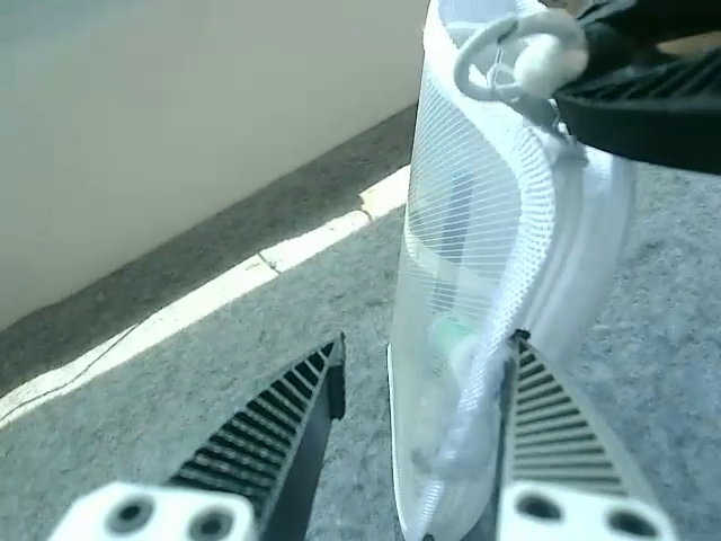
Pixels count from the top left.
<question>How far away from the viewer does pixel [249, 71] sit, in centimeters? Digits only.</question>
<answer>47.5</answer>
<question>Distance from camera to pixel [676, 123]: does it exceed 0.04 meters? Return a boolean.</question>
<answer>true</answer>
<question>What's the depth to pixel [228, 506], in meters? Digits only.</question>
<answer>0.077</answer>
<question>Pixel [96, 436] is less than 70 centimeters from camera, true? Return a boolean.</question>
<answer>true</answer>
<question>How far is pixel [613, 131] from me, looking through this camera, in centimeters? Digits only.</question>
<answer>9.1</answer>
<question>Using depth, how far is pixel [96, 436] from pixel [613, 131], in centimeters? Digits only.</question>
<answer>37.2</answer>
